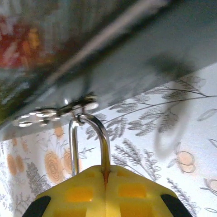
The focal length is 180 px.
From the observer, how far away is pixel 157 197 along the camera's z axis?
6.2cm

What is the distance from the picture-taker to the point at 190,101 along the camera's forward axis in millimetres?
103

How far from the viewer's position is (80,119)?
0.10 m

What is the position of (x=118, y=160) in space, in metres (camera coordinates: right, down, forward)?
(0.008, 0.042, 0.145)

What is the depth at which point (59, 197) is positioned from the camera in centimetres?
6.3

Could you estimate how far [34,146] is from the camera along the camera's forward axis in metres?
0.24

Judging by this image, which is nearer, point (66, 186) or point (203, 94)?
point (66, 186)

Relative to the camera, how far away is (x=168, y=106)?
112mm

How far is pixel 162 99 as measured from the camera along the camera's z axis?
0.374ft

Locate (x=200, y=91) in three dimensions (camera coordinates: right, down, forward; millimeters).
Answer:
(51, -10, 99)

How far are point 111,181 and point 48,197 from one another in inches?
1.00

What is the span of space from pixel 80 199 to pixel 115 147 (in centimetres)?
8.3

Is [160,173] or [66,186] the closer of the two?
[66,186]

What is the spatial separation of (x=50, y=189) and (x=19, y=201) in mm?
307

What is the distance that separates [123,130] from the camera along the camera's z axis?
138 mm

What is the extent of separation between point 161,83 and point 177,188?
6.9 centimetres

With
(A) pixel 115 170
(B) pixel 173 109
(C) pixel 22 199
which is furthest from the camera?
(C) pixel 22 199

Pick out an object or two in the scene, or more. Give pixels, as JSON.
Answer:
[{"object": "padlock", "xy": [73, 149]}, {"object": "hasp", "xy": [56, 110]}]
